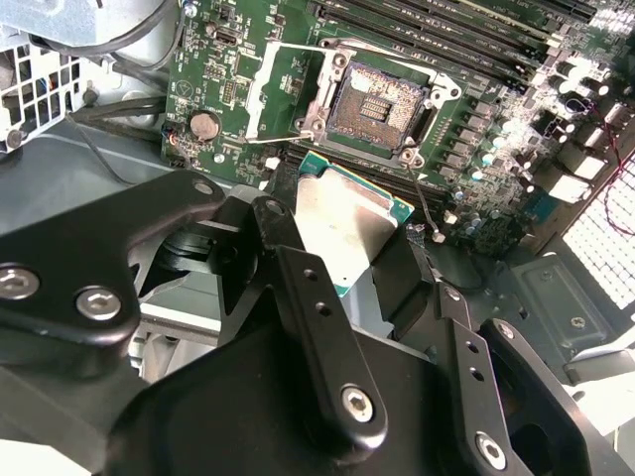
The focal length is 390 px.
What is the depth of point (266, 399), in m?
0.066
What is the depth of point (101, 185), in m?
0.266
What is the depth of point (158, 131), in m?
0.309
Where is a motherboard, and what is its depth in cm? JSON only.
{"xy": [486, 106], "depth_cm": 26.9}
